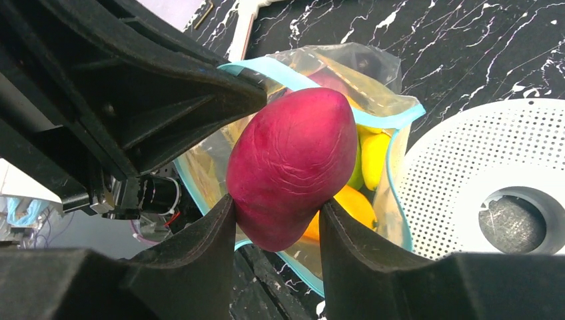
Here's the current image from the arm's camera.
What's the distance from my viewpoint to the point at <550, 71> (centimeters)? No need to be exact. 28 centimeters.
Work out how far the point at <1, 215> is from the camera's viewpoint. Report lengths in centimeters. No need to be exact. 69 centimeters.
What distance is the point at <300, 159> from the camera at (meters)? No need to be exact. 0.10 meters.
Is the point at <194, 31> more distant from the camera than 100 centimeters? No
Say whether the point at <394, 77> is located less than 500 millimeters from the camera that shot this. Yes
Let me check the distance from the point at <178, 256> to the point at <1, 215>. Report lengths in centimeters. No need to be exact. 90 centimeters
